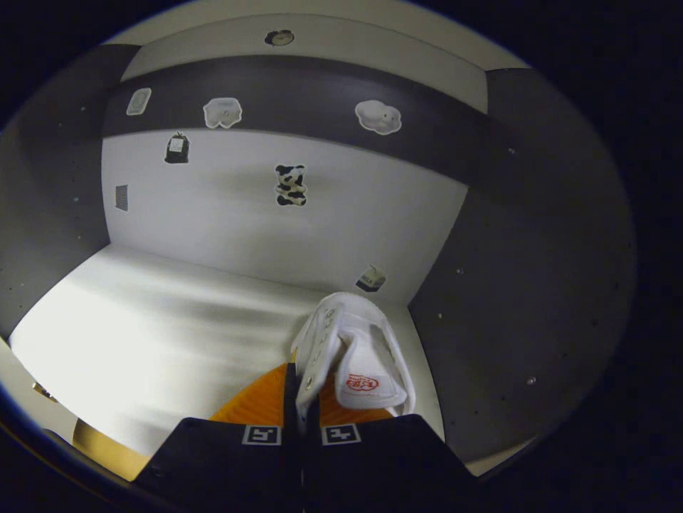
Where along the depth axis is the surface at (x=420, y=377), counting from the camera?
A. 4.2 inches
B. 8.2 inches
B. 8.2 inches
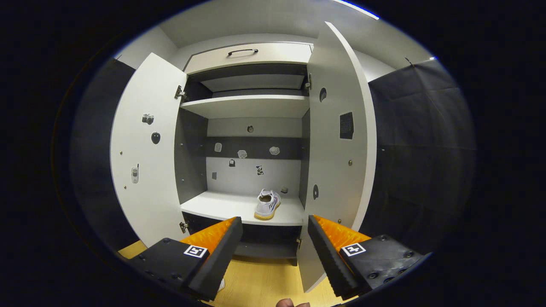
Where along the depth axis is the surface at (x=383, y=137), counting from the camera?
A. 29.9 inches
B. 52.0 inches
A. 29.9 inches
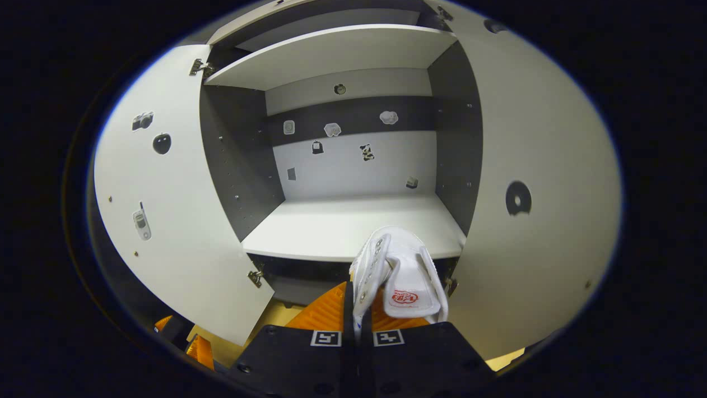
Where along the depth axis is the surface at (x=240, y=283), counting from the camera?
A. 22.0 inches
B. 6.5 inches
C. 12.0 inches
C. 12.0 inches
